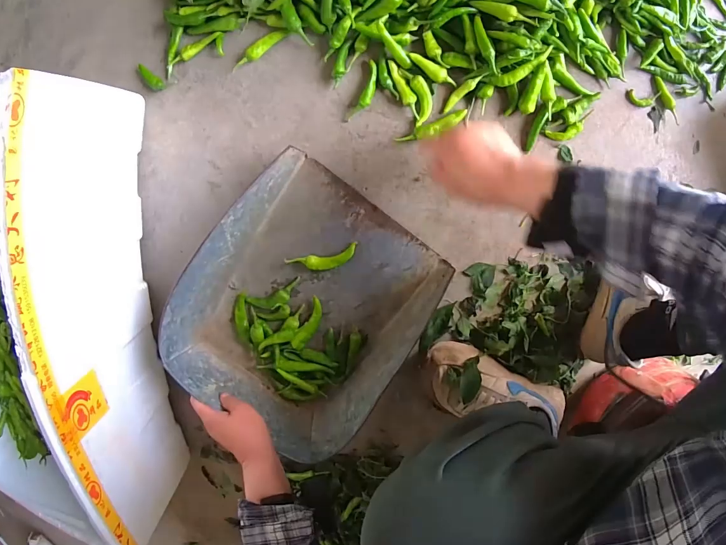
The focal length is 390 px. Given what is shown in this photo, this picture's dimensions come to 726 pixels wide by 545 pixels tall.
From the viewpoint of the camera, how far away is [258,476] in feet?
1.246

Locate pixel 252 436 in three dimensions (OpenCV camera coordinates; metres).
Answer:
(-0.134, 0.183, 0.405)

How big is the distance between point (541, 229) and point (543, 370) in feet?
0.912

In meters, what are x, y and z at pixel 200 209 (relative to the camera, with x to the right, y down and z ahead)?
(-0.238, -0.085, 0.520)

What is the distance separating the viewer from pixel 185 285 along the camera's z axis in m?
0.452

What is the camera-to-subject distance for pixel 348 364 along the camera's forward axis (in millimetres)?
543

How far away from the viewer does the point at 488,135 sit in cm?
34.3

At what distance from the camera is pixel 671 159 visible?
1.485ft

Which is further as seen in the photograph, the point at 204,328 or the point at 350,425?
the point at 204,328

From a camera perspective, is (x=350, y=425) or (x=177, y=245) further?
(x=177, y=245)

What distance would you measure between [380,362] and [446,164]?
10.59 inches

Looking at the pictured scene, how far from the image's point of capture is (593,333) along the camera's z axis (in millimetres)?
497

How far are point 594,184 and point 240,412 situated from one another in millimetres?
432

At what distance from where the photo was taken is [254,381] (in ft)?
1.828

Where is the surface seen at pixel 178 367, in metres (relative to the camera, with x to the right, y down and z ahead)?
(-0.248, 0.120, 0.459)

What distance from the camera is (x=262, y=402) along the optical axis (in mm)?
527

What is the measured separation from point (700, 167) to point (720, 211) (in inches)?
16.69

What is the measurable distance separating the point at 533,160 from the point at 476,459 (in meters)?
0.250

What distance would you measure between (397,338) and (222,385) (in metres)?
0.252

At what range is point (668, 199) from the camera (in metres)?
0.218
